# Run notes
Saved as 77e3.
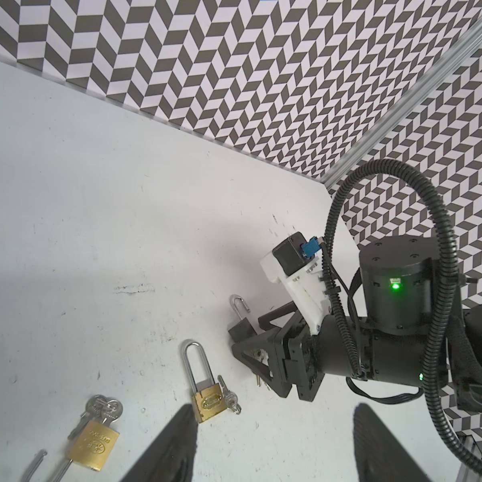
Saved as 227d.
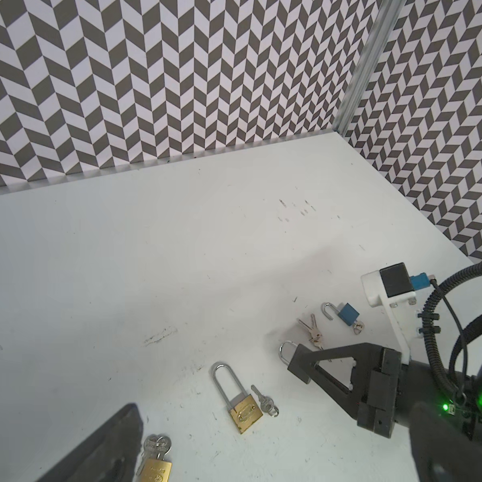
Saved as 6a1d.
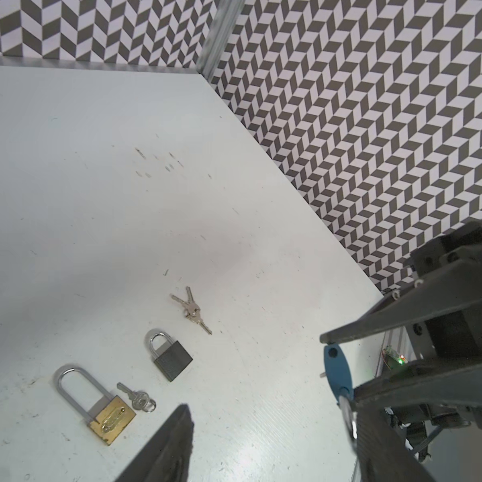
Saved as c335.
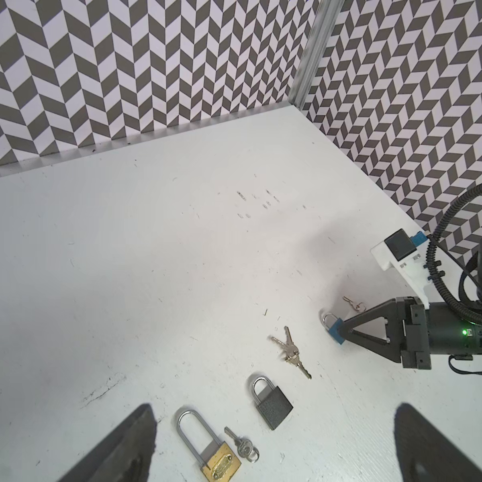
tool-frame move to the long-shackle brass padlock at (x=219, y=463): 1.9in to the left, 7.2in down, 3.5in forward
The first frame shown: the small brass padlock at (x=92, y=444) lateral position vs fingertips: 5.2in to the left
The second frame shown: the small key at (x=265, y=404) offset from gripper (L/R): 0.2in to the left
